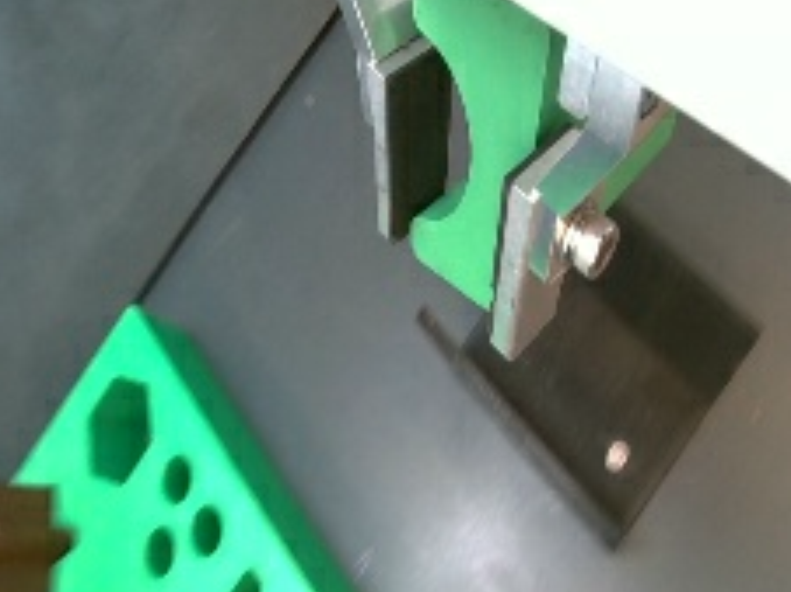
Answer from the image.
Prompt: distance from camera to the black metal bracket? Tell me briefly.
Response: 29.7 cm from the camera.

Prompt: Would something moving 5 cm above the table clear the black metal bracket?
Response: No

